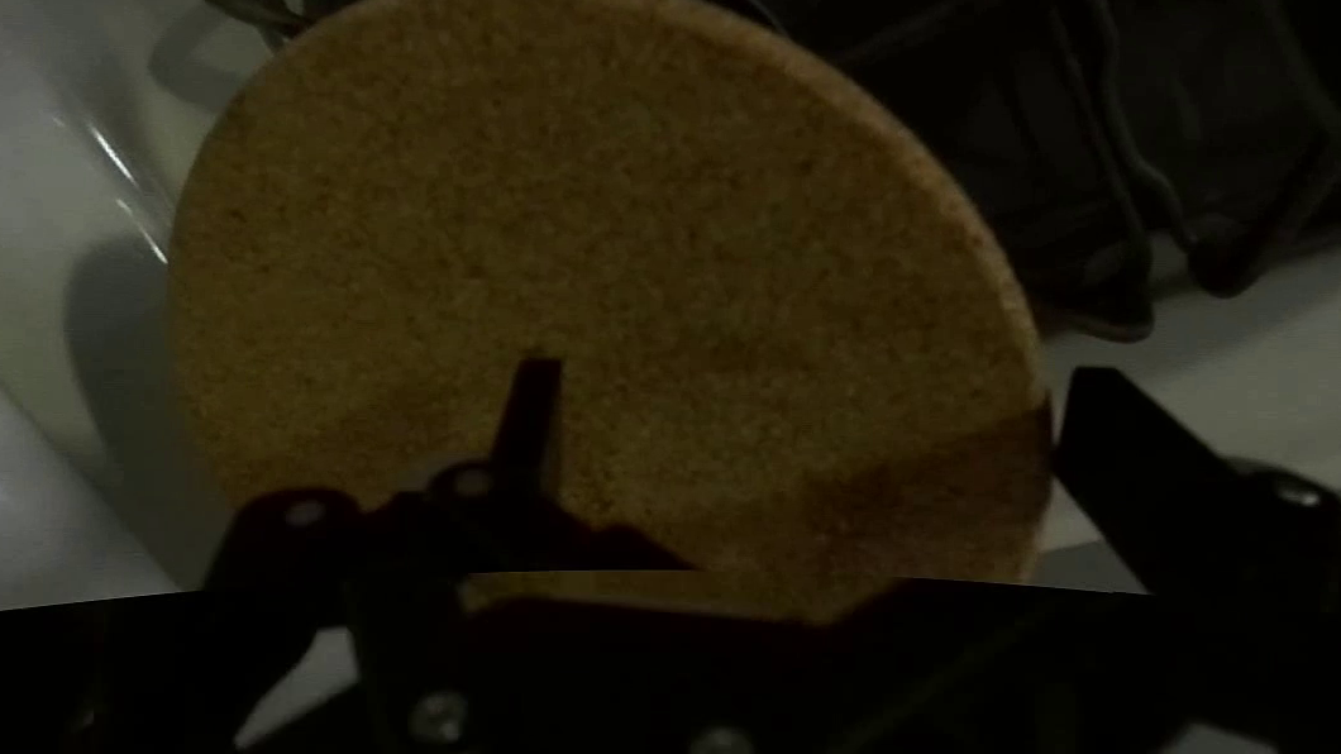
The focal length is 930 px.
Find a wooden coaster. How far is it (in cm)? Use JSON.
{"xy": [537, 163], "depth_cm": 16.3}
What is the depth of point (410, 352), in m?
0.19
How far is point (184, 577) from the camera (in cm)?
29.1
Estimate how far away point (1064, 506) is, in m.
0.29
